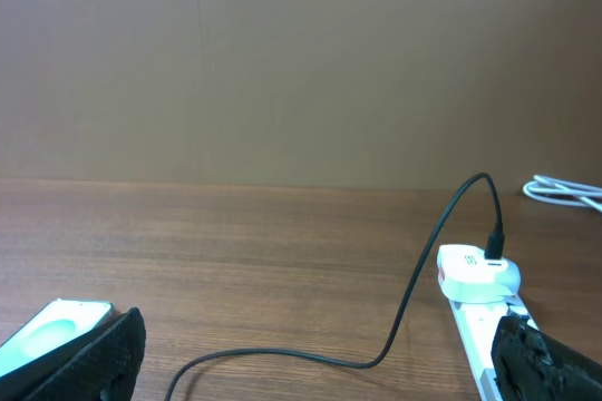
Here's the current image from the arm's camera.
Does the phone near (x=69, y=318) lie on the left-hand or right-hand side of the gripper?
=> Left
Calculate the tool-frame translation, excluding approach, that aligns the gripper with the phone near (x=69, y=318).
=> Left by 9.4 in; down by 6.8 in
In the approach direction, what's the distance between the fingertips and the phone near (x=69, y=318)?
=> 7.5 in
